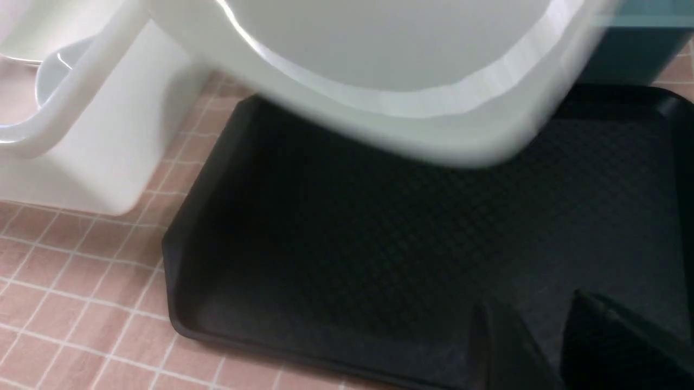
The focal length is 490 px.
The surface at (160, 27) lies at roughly 48.0 cm from the camera.
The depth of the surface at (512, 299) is 37.6 cm.
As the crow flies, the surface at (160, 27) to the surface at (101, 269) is 23.9 cm.
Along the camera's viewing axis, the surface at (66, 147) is 41.1 cm out.
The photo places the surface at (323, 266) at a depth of 42.0 cm.
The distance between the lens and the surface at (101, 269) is 46.5 cm.
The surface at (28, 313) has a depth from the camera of 45.2 cm.
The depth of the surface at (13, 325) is 44.7 cm.
